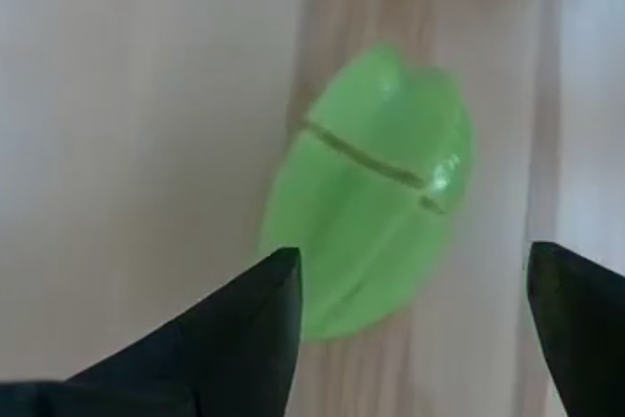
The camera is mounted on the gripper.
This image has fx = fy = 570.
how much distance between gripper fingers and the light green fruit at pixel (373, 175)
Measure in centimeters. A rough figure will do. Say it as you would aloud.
three centimetres
